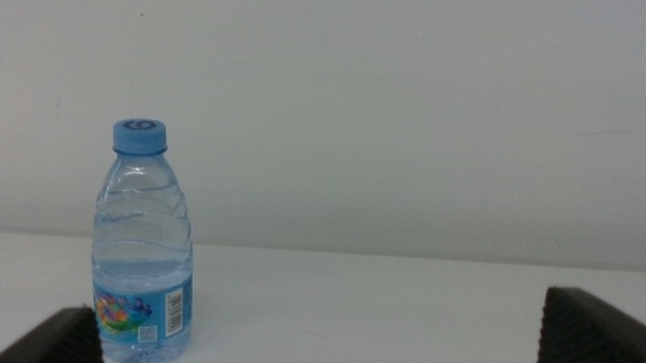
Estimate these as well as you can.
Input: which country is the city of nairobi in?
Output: it's in kenya
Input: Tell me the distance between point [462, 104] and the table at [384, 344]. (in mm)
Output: Around 269 millimeters.
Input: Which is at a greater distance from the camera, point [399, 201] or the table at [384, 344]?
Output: Point [399, 201].
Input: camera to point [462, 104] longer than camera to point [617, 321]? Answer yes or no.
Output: Yes.
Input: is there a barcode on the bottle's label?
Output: yes, there is
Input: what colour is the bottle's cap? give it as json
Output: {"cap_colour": "blue"}
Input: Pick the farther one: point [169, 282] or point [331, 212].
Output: Point [331, 212].
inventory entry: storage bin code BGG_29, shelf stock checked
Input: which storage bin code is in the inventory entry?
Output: the storage bin code is BGG_29.
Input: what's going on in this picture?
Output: a clear plastic bottle with a label stands on a white surface in front of a plain pale wall, with dark gripper tips at the lower corners.
